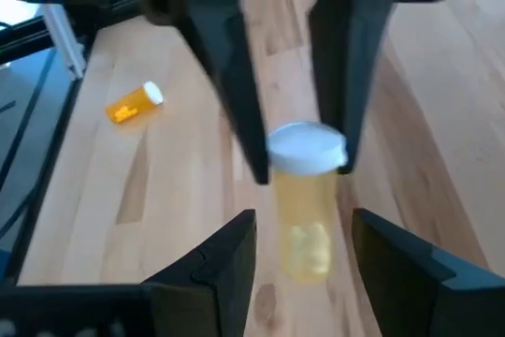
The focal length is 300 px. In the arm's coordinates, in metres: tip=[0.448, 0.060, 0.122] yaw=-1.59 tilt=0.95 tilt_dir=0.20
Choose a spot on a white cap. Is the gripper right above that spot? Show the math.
White cap: at (307, 148)
Going straight down, the gripper lands at: (309, 220)
Error right in the picture: about 0.005 m
Error up in the picture: about 0.018 m
Picture right, in the arm's axes = (cos(yaw), sin(yaw)) = (cos(-1.59), sin(-1.59)) = (-0.019, -1.000)
Picture up, in the arm's axes = (-sin(yaw), cos(yaw)) = (1.000, -0.019)
Move = error right * picture right + error up * picture up = 0.005 * (-0.019, -1.000) + 0.018 * (1.000, -0.019) = (0.018, -0.005) m
Goal = tip + move = (0.448, 0.060) + (0.018, -0.005) = (0.466, 0.055) m
Length of the move = sqrt(0.018^2 + (-0.005)^2) = 0.019 m
Lined up (within 0.02 m)? 0.019 < 0.02, so yes
